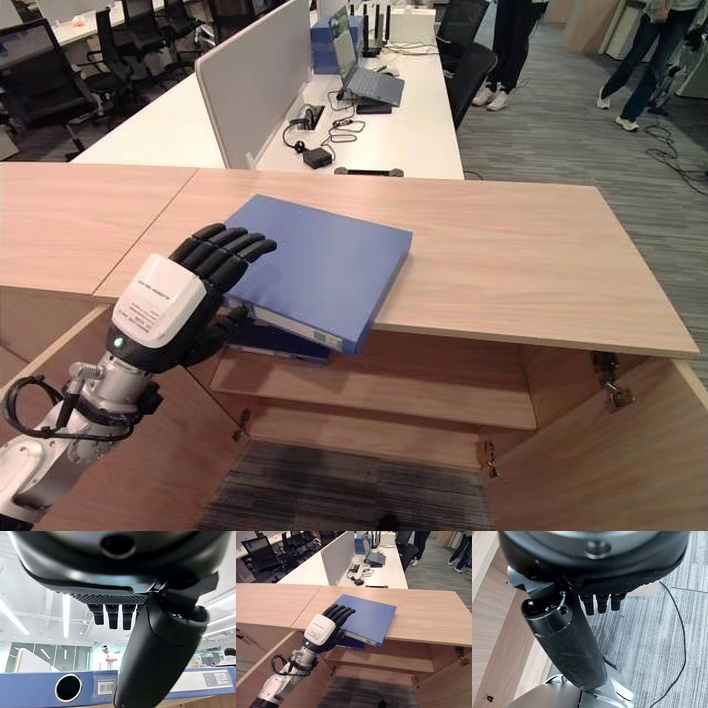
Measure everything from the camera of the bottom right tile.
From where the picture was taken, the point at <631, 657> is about 536 mm away.
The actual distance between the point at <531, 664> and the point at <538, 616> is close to 595 mm.
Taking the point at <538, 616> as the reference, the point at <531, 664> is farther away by 493 mm.
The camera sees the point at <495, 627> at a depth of 582 mm.
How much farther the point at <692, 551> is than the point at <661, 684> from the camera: 108 mm.
